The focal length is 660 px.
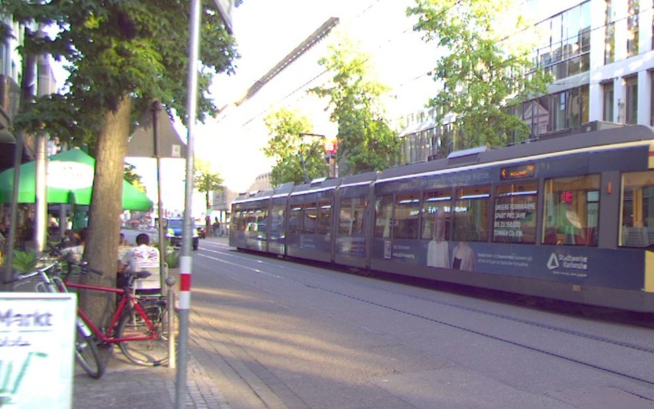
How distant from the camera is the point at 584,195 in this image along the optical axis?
1472cm

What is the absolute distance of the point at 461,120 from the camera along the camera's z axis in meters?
26.5

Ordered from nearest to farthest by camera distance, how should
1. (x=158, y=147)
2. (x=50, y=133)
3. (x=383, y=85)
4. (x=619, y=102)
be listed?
(x=50, y=133) < (x=158, y=147) < (x=619, y=102) < (x=383, y=85)

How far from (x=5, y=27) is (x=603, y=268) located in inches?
351

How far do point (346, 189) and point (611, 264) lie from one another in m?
13.2

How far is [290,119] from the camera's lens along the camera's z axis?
179 feet

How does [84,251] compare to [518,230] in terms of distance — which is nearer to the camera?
[84,251]

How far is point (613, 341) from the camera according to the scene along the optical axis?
8470 mm

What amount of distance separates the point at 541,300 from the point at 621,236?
304 cm

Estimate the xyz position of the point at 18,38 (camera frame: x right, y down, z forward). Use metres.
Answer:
(-2.95, -1.55, 7.15)

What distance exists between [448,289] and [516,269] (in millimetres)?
2798

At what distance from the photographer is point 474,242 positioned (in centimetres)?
1465

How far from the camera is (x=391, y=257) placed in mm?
18971

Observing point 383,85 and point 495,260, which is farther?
point 383,85

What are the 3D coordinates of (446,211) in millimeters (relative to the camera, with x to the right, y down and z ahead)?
(2952, 159, 16093)

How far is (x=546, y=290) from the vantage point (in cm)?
1206

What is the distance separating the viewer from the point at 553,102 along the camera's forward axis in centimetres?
2950

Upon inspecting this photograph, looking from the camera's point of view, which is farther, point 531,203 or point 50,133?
point 531,203

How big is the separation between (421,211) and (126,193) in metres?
7.45

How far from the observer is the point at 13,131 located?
8581 millimetres

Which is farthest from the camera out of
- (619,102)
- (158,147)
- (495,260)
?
(619,102)

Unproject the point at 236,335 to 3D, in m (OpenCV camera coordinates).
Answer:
(-1.20, 1.75, 9.43)

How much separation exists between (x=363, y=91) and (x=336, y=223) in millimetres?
18893
